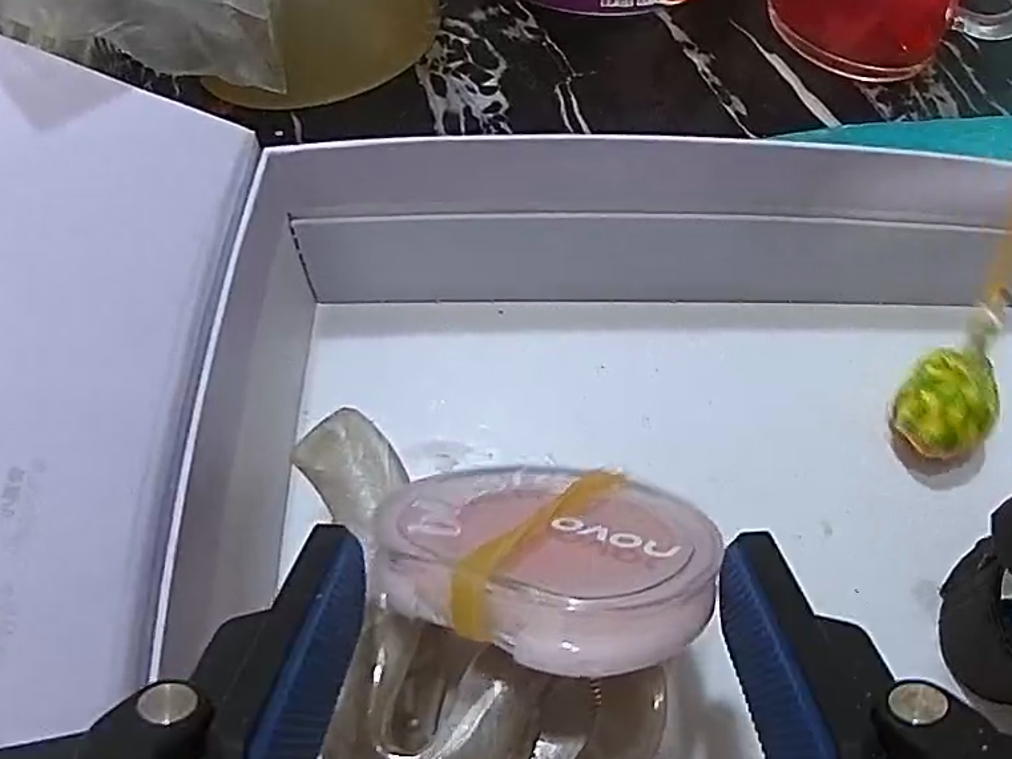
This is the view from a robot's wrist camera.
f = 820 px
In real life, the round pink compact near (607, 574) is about 4.8 cm long.
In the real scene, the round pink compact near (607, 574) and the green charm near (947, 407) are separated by 10.8 cm, point to point.
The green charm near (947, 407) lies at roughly 17.2 cm from the camera.
